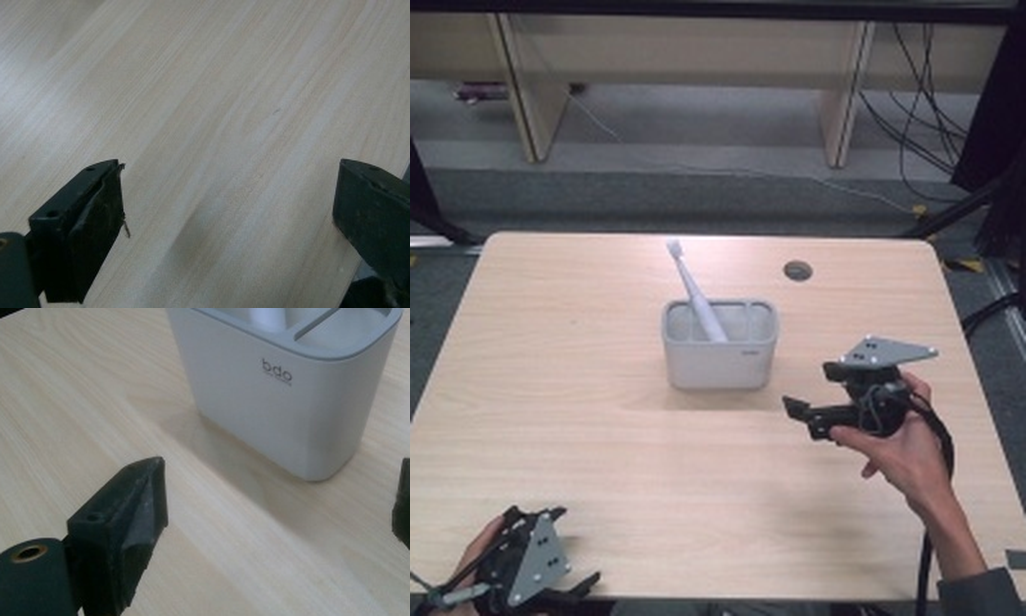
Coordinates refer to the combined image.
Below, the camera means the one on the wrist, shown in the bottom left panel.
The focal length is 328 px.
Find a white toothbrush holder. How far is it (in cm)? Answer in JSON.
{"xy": [286, 387], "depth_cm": 17.8}
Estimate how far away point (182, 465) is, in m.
0.264
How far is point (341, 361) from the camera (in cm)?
15.3
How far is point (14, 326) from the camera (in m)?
0.422
